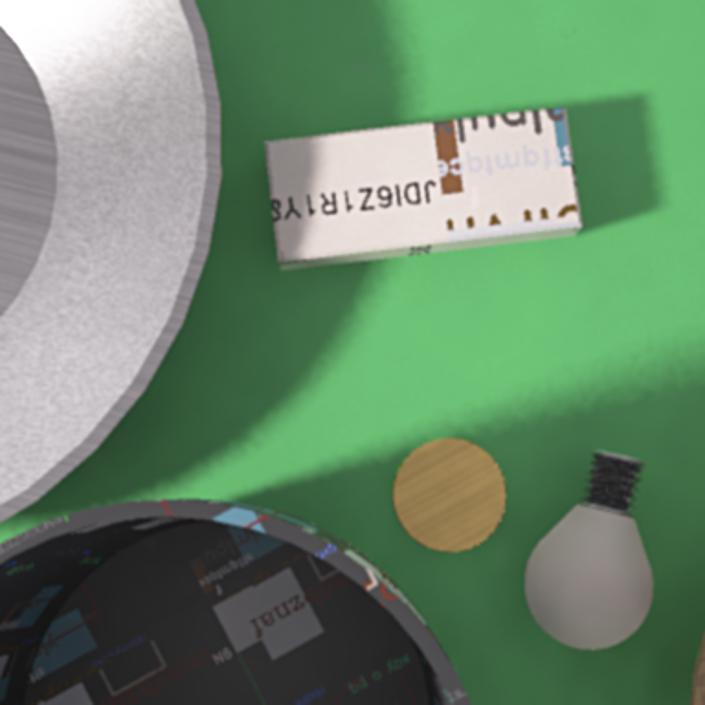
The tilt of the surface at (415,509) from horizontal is 0°.
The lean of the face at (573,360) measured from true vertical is 90°.
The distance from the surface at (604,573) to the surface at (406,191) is 9 cm.
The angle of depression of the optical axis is 84°.
